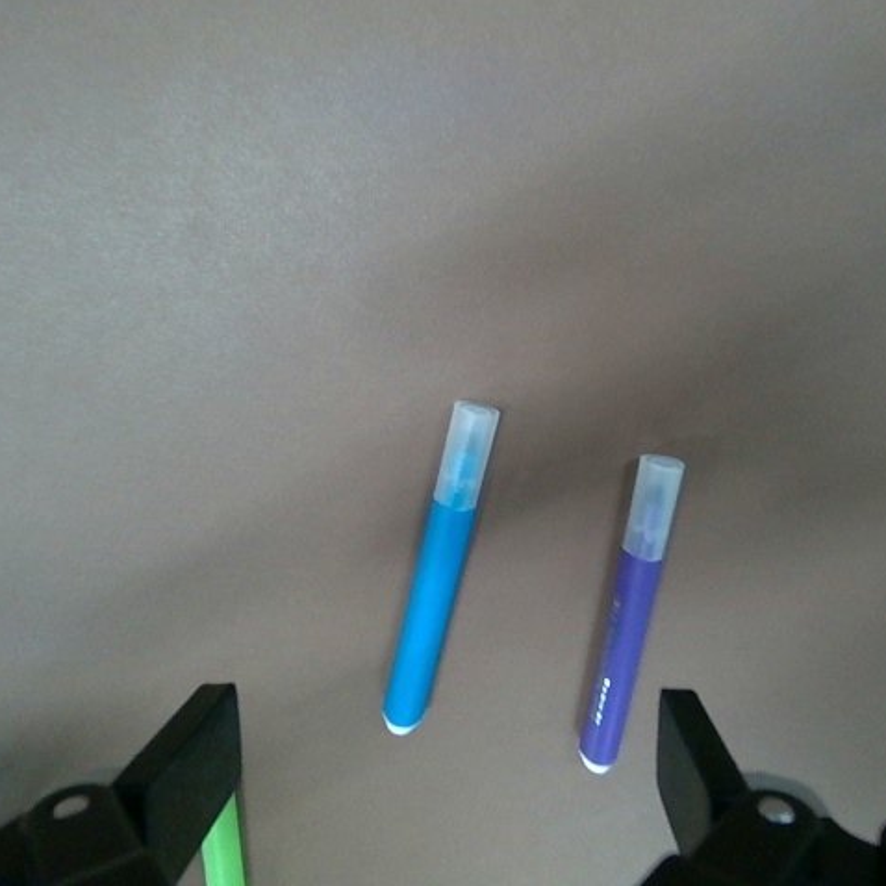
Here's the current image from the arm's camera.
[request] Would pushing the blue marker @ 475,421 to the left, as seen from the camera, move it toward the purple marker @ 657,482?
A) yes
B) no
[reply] B)
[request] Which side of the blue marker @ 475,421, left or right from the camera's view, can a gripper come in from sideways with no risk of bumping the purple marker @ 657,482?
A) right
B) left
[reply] B)
